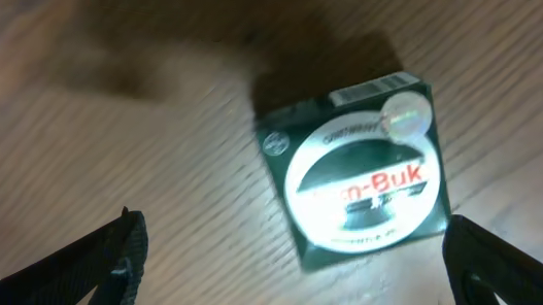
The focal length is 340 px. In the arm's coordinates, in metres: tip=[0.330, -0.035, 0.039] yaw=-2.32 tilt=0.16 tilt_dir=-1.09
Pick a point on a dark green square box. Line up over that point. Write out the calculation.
Dark green square box: at (354, 173)
Going straight down, the gripper lands at: (290, 198)
Gap right in the picture ≈ 0.022 m
Gap up in the picture ≈ 0.010 m
Picture right, in the arm's axes = (cos(yaw), sin(yaw)) = (cos(-2.32), sin(-2.32)) = (-0.681, -0.732)
Picture up, in the arm's axes = (-sin(yaw), cos(yaw)) = (0.732, -0.681)
Move = gap right * picture right + gap up * picture up = 0.022 * (-0.681, -0.732) + 0.010 * (0.732, -0.681) = (-0.008, -0.023) m
Target = tip + move = (0.330, -0.035) + (-0.008, -0.023) = (0.322, -0.058) m
Length of the move = sqrt((-0.008)^2 + (-0.023)^2) = 0.024 m
Lined up to begin with (within 0.02 m)? 0.024 >= 0.02, so no
